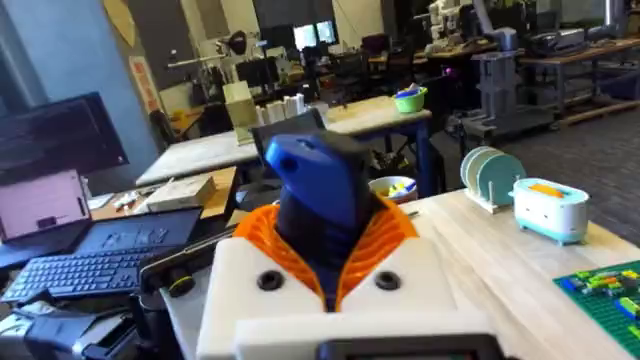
Query: camera distance: the spot at pixel (449, 167) less than the spot at pixel (91, 43)?
A: Yes B: No
Result: B
Query: Measure the spot at pixel (91, 43) to the spot at pixel (254, 132), straight line.
A: 0.4 meters B: 0.2 meters C: 0.8 meters D: 1.6 meters
Result: D
Query: Estimate the camera's range to the spot at pixel (55, 177).
A: 1.6 meters B: 1.0 meters
Result: A
Query: How far is the spot at pixel (592, 200) from me, looking through this camera?
A: 2.3 meters B: 6.3 meters C: 3.8 meters
Result: A
Query: Work out how far the spot at pixel (254, 132) is from the camera's viewpoint.
A: 0.9 meters B: 2.0 meters C: 0.2 meters D: 0.4 meters
Result: B
Query: What's the straight distance from the spot at pixel (55, 177) over to the spot at pixel (560, 164)?
A: 2.0 meters B: 3.3 meters
Result: B
Query: I need to know: is the spot at pixel (560, 164) over 6 meters from the camera?
A: Yes B: No
Result: B
